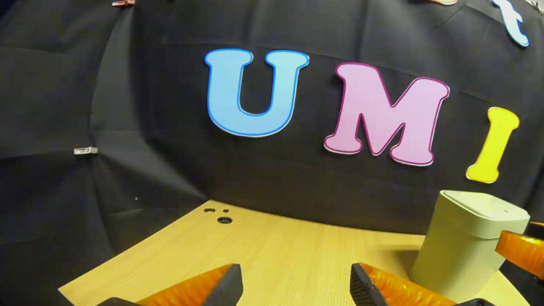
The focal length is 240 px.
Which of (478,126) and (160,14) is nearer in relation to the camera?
(478,126)

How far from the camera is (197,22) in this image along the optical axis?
0.678 m

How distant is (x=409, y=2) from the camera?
50.8 cm

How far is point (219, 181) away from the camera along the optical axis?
0.814 metres

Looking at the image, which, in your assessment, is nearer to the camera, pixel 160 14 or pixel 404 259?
pixel 404 259

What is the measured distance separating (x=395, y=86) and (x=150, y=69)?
854mm

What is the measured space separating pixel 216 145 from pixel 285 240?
1.375ft

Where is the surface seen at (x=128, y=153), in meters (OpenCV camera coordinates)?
(-0.541, -0.008, 0.753)

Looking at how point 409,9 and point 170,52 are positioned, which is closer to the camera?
point 409,9

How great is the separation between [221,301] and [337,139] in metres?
0.633

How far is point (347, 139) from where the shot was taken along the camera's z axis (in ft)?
2.193

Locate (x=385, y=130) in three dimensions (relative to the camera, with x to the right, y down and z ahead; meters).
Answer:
(0.335, -0.080, 0.631)

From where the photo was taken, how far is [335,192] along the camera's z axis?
28.30 inches

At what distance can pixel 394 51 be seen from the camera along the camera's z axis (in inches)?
22.49

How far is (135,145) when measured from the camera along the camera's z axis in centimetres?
77.2

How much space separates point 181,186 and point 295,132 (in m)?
0.485

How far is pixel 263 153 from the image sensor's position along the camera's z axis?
29.39 inches
